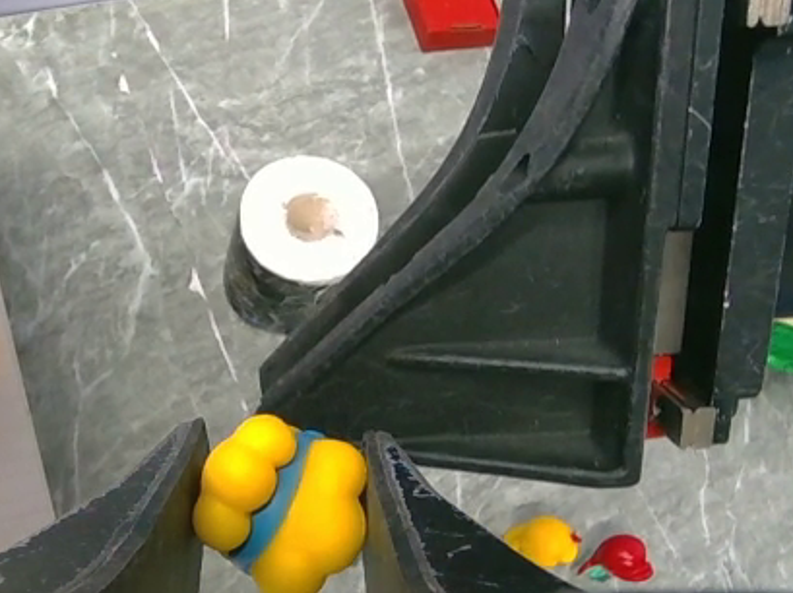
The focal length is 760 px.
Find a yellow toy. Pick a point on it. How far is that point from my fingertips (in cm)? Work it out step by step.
Where the fingertips would meet: at (289, 444), depth ≈ 14.9 cm
Yellow toy: at (280, 512), depth ≈ 12.4 cm
Forward = object depth − fingertip depth = 12.4 − 14.9 = -2.5 cm
Right of the fingertips ≈ 0.0 cm
Down from the fingertips ≈ 0.8 cm
Distance = √(forward² + right² + down²) = √((-2.5)² + 0.0² + 0.8²) = 2.6 cm
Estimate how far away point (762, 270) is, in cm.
14.1
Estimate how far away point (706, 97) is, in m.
0.13
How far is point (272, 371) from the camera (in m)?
0.19
